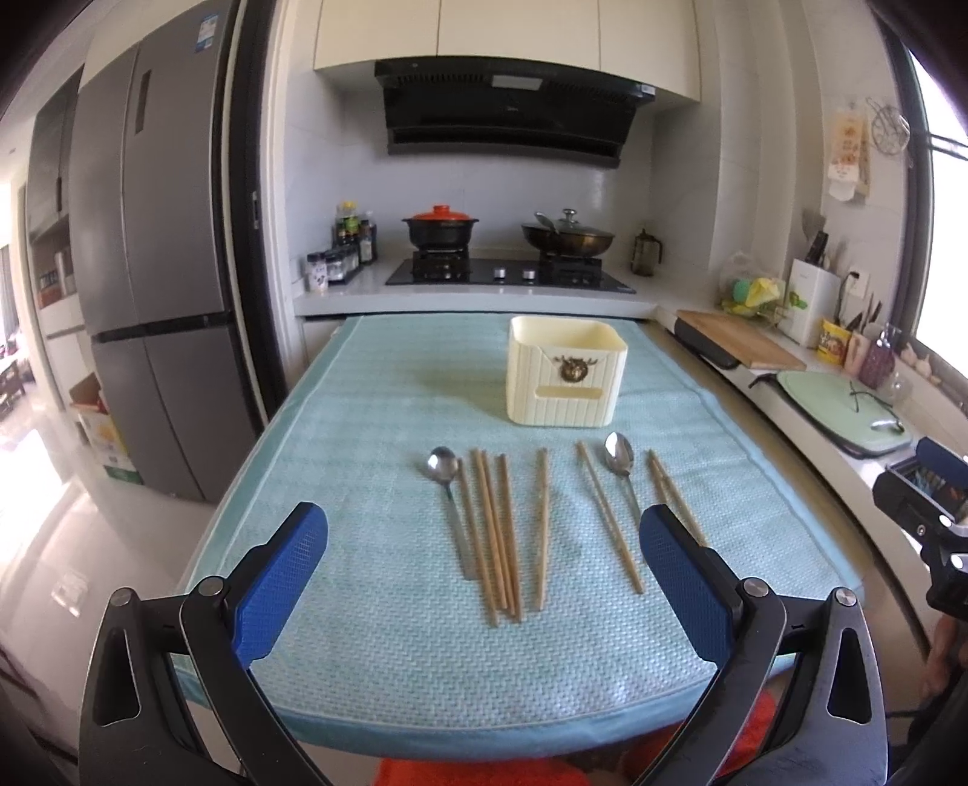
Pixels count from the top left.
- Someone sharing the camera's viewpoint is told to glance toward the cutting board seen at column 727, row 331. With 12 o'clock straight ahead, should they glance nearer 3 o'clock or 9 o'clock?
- 3 o'clock
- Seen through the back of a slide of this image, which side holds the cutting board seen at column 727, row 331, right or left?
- Left
